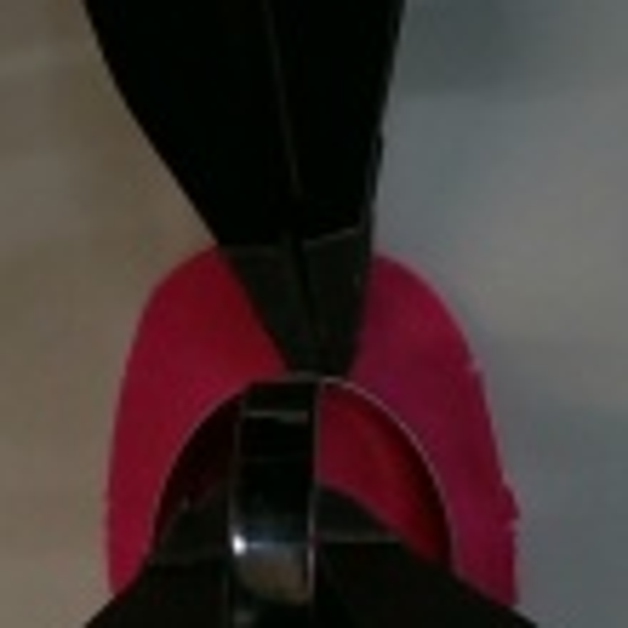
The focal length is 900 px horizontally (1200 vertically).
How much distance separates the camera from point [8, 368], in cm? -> 20.6 cm
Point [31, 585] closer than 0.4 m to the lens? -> yes
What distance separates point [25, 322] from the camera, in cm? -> 20.6 cm
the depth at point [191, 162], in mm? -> 158 mm
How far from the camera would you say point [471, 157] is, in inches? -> 7.8 in
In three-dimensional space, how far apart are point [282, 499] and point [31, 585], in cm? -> 12.3 cm
